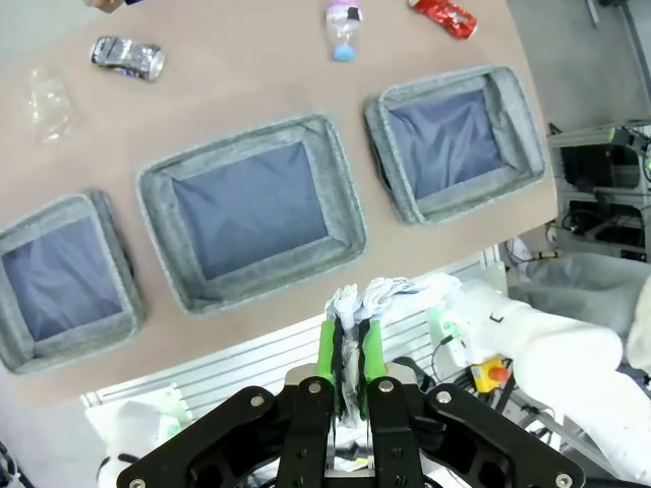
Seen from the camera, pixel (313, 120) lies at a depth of 51 centimeters.
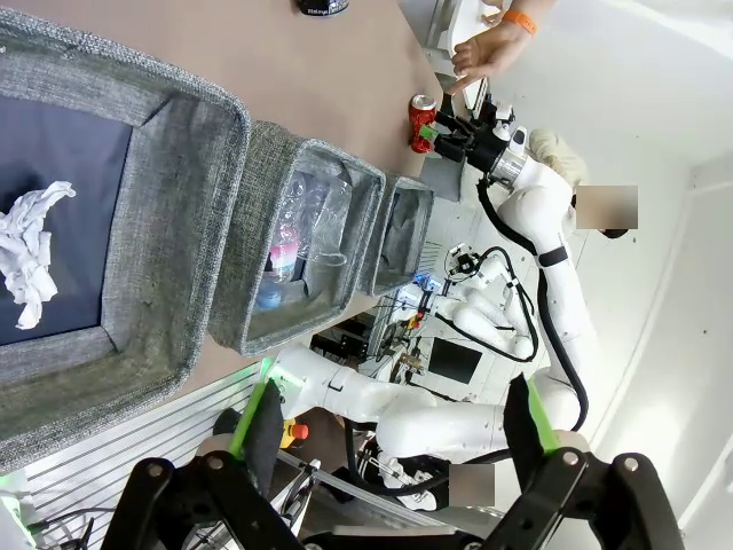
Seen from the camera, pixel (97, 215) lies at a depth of 26 centimeters.
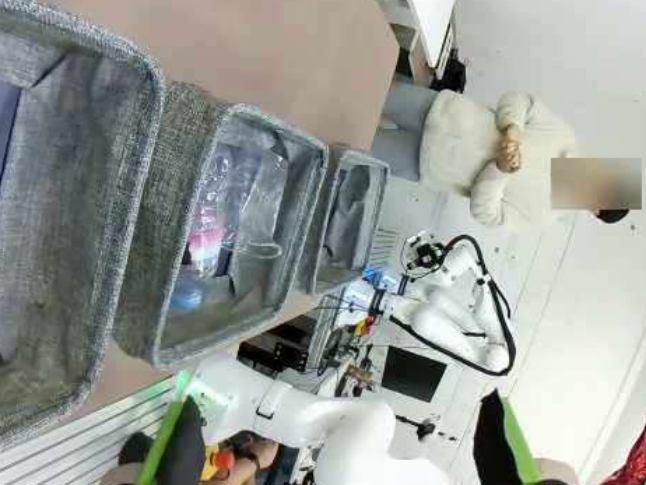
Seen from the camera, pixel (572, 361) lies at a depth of 340 centimeters.
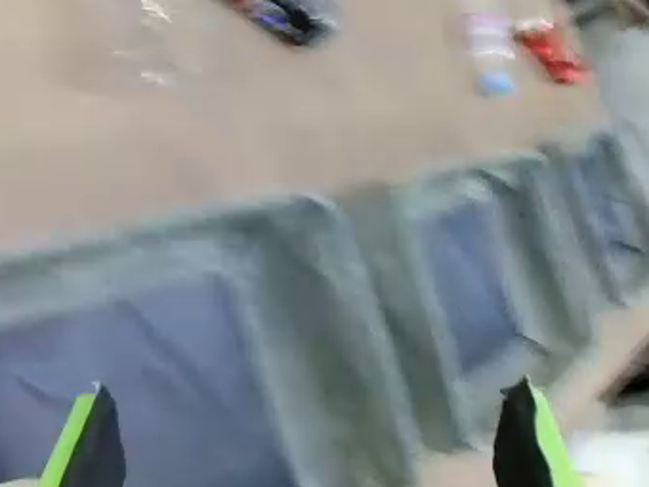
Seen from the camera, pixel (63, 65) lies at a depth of 43 centimeters.
